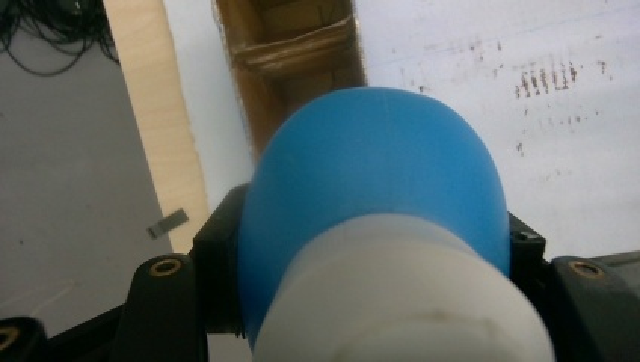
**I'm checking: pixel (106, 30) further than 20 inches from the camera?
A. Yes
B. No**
A

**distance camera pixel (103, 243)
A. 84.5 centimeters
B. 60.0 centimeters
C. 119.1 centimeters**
C

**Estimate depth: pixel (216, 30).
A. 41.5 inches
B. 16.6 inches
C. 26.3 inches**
B

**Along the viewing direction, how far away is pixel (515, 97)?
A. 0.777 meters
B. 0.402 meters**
B

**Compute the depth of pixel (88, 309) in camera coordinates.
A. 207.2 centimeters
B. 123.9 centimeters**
B

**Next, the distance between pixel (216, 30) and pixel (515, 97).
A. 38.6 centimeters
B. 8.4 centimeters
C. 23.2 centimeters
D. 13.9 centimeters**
A

